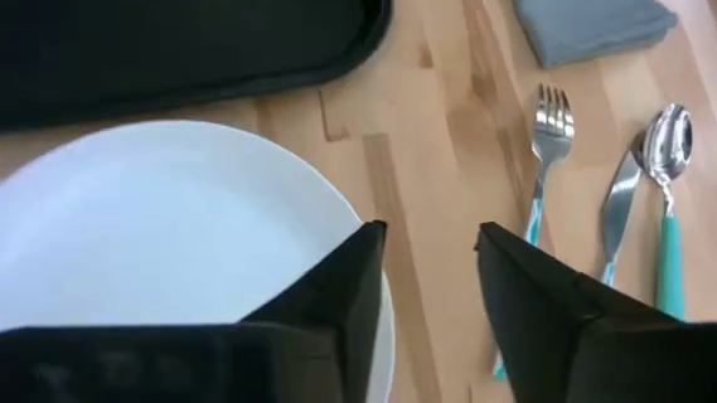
1. From the camera's view, compared with the teal-handled spoon @ 665,150, is the fork @ 551,139 right or left?
left
2. Hey, the place where the knife @ 619,202 is: how would the teal-handled spoon @ 665,150 have to move to get there, in the camera's left/right, up/down and forward/back? Answer in millimetres.
left: 40, down: 39, back: 7
3. The fork @ 551,139 stays where it is. Does the knife @ 619,202 need to move up or down in the image to get there?
up
